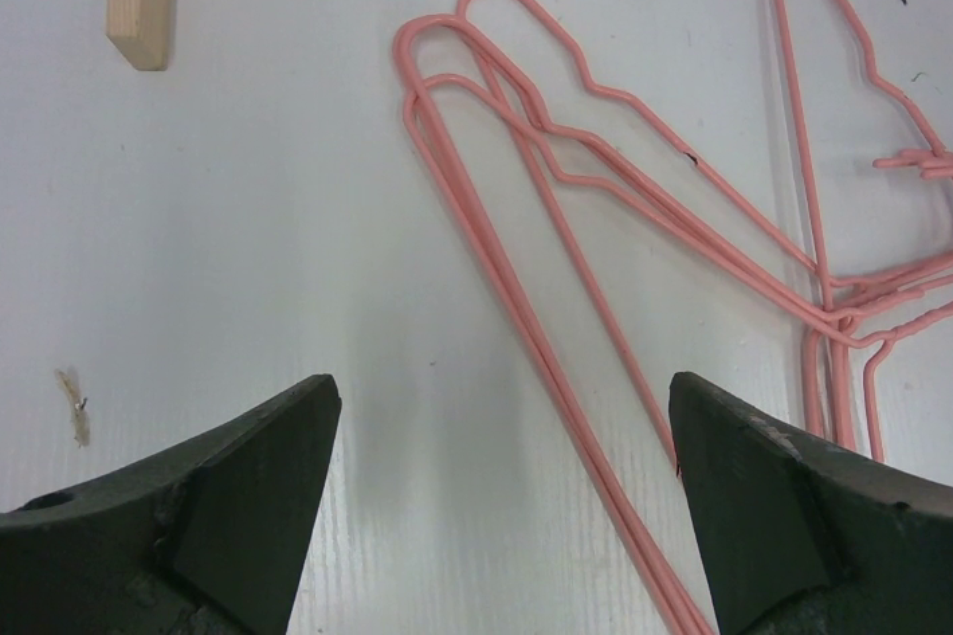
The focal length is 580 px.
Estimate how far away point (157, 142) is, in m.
0.242
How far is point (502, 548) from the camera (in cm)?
23.1
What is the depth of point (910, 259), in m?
0.278
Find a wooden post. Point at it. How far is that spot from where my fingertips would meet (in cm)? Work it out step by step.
Where the fingertips would meet: pixel (502, 387), depth ≈ 14.9 cm
Wooden post: pixel (138, 34), depth ≈ 22.6 cm
Ahead = object depth - fingertip depth = 22.6 - 14.9 = 7.7 cm
Right of the fingertips ≈ -14.4 cm
Down from the fingertips ≈ -12.9 cm
Straight-line distance = √(ahead² + right² + down²) = √(7.7² + (-14.4)² + (-12.9)²) = 20.8 cm
